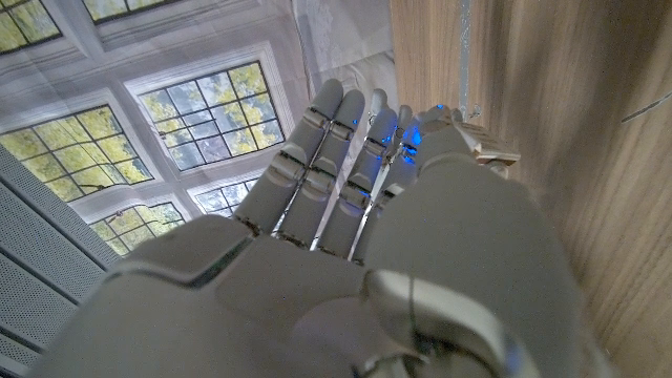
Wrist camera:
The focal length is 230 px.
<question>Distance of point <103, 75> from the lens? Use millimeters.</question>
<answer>461 millimetres</answer>
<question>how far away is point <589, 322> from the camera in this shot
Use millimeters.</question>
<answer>240 millimetres</answer>
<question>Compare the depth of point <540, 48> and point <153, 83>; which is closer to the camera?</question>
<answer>point <540, 48></answer>
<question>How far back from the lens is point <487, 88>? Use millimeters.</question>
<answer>285 millimetres</answer>
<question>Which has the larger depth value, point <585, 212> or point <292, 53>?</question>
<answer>point <292, 53></answer>
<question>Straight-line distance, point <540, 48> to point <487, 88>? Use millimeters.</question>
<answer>74 millimetres</answer>
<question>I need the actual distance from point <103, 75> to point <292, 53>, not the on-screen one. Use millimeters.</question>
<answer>372 millimetres</answer>
